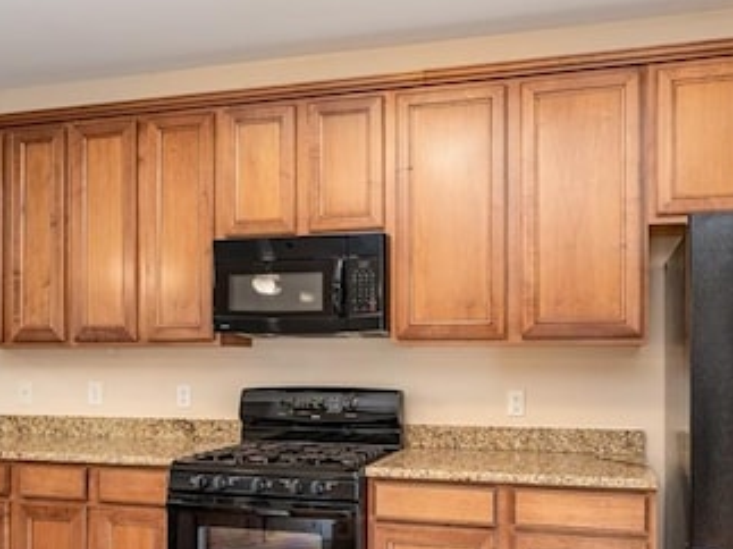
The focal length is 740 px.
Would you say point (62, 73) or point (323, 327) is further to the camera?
point (62, 73)

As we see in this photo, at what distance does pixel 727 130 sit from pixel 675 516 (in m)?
1.49

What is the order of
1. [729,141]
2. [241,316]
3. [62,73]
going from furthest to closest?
[62,73] → [241,316] → [729,141]

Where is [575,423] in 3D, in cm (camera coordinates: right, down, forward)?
(90, 64, 309)

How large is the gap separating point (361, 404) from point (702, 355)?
150 centimetres

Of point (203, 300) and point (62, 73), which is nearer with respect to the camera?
point (203, 300)

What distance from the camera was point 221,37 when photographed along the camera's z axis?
346 centimetres

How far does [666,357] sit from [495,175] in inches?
40.9

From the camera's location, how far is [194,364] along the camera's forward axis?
3.70 m

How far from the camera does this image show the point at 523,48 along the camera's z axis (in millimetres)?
3358

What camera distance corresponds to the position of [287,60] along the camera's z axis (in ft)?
12.1

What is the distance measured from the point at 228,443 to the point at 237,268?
2.94 feet

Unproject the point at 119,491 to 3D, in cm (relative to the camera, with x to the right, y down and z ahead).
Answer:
(-103, 91, 303)

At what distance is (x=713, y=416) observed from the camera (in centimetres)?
221

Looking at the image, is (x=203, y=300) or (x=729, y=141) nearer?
(x=729, y=141)

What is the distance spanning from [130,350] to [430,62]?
6.73ft

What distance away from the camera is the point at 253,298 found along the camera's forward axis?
3.17 metres

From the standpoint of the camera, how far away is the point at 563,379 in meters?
3.12

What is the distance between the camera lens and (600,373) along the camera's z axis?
10.1ft

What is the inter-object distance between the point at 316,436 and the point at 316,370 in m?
0.32

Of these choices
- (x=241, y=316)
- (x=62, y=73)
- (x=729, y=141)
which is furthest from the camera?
(x=62, y=73)

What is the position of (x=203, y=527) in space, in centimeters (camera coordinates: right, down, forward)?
(-64, 100, 282)

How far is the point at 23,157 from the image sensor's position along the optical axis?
3641 mm
